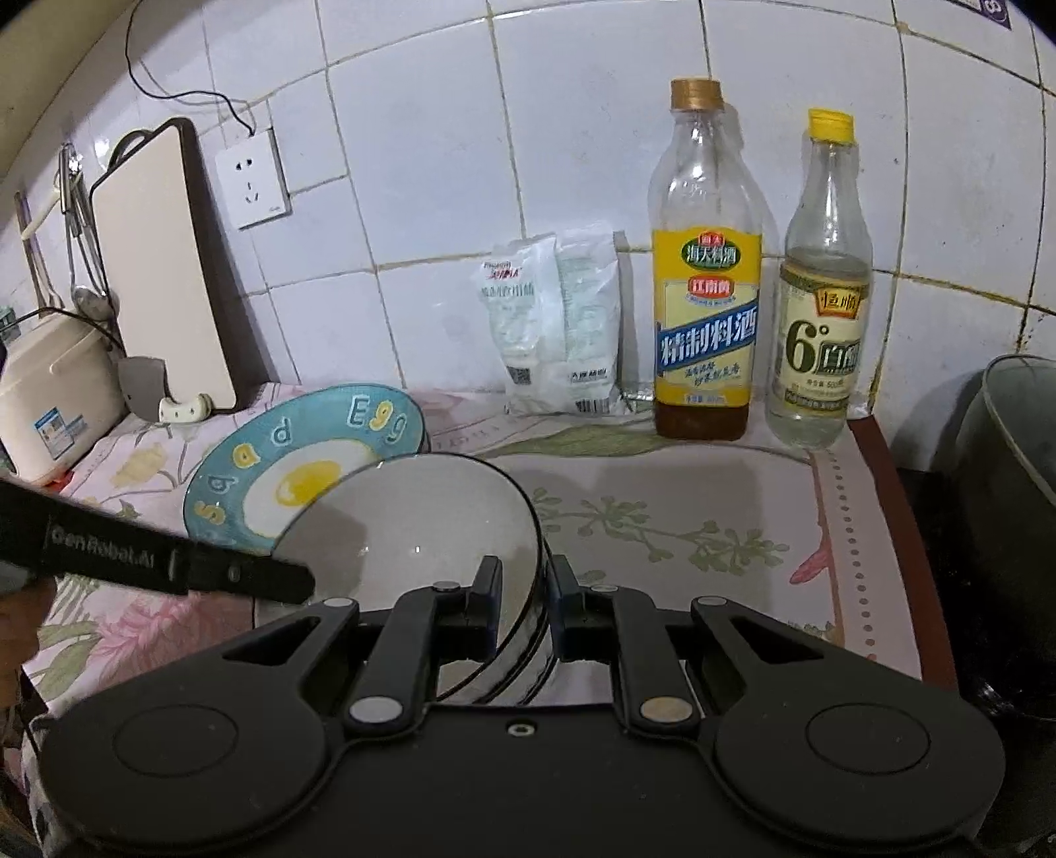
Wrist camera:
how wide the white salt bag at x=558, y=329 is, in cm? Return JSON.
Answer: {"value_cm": 9.7}
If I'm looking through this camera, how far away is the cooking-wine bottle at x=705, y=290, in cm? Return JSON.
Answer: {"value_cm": 28.0}
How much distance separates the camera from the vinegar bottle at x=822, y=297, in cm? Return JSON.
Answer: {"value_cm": 25.4}
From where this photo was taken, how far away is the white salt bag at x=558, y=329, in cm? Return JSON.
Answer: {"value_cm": 34.8}
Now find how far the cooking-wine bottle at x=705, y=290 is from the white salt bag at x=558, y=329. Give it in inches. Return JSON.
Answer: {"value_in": 4.4}
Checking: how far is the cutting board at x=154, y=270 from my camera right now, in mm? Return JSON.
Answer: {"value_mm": 437}
